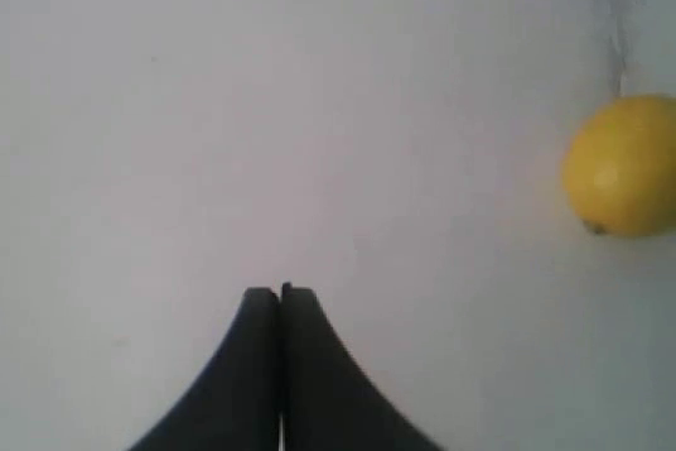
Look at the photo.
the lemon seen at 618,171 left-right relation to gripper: right
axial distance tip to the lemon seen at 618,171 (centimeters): 13
